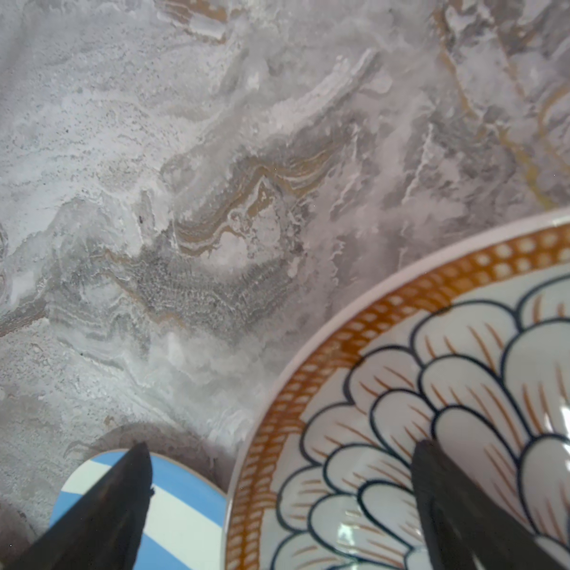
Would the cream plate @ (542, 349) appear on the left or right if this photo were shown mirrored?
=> Left.
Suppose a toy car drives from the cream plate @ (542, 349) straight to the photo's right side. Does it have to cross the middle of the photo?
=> No.
